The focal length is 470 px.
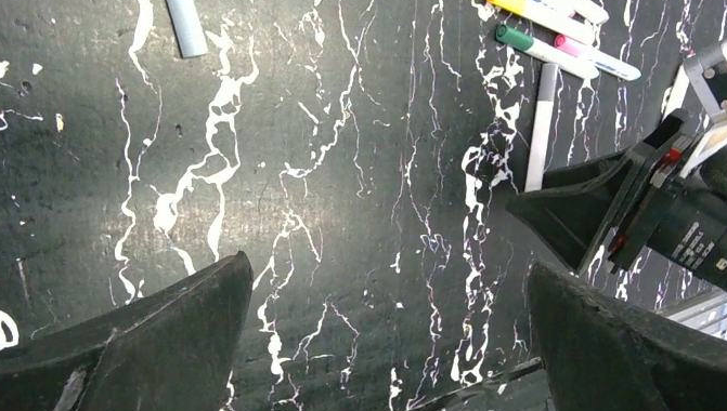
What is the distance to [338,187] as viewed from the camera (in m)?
0.30

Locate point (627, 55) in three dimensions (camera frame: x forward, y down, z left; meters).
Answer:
(0.431, -0.144, -0.254)

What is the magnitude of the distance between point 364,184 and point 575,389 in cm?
21.9

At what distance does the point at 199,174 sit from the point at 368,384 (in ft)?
0.66

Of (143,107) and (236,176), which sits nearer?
(143,107)

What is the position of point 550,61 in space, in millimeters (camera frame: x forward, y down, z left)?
(369, -117, -152)

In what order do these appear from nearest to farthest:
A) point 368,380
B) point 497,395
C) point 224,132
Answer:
point 224,132, point 368,380, point 497,395

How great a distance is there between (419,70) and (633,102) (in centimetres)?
27.0

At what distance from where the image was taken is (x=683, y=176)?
26.2 cm

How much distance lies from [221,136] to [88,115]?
0.203ft

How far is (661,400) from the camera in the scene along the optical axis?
7.2 centimetres

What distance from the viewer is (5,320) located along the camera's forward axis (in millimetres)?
228

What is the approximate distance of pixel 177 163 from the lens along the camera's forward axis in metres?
0.25

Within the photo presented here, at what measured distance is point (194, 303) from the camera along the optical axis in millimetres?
111

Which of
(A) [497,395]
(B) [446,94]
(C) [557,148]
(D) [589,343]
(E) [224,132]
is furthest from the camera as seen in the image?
(A) [497,395]

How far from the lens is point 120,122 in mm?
234

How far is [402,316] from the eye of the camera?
355mm

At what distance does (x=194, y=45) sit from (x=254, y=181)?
0.08 metres

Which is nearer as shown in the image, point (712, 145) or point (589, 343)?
point (589, 343)

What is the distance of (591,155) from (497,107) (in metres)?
0.14

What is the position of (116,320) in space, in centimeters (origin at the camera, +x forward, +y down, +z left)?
(9.5, 2.3, 4.8)

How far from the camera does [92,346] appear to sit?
0.08 metres

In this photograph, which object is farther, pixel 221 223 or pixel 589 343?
pixel 221 223
